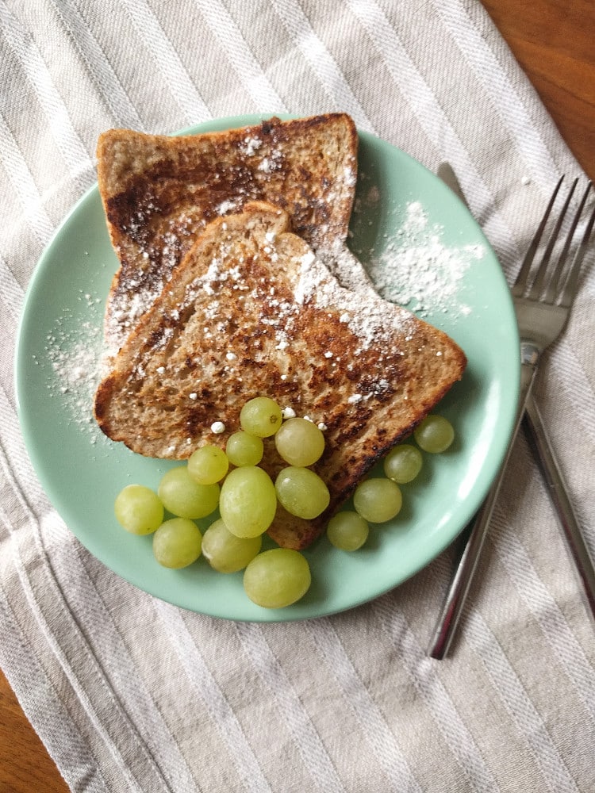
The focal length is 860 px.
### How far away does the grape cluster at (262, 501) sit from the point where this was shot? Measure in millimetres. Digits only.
327

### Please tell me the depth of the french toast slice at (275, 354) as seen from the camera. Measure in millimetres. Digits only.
351

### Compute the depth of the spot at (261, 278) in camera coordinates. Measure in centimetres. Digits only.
35.1

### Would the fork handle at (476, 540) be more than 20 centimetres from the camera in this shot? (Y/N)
Y

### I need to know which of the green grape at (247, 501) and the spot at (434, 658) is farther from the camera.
spot at (434, 658)

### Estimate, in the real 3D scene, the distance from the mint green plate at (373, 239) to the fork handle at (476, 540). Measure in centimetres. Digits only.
13.6

